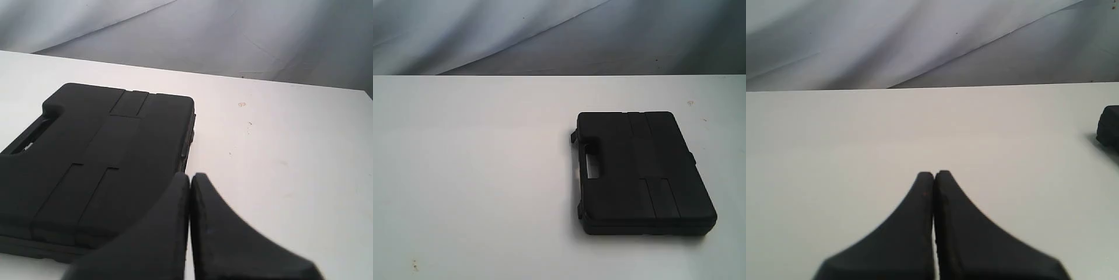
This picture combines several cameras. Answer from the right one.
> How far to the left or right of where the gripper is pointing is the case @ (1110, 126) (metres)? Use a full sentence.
The side-to-side move that centers the gripper on the case @ (1110, 126) is 0.273 metres to the right.
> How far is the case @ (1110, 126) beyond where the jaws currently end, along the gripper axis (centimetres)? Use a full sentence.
The approach-axis offset between the TCP and the case @ (1110, 126) is 31.6 centimetres.
